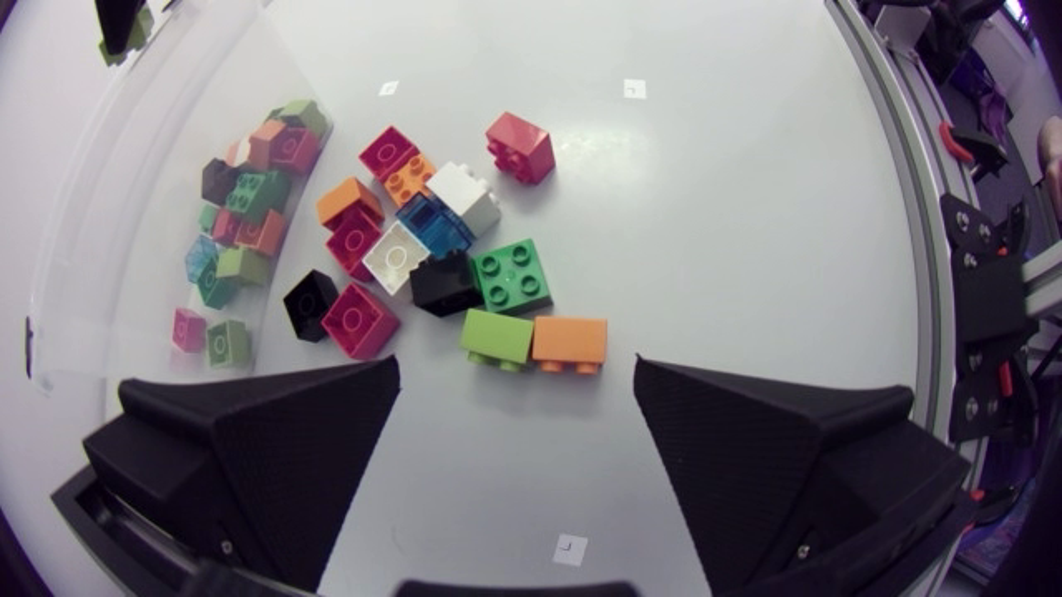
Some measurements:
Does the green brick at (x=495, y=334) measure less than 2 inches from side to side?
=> yes
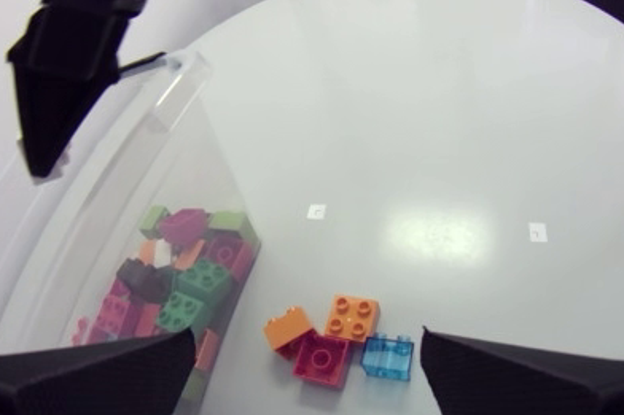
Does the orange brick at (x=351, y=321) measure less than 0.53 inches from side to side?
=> no
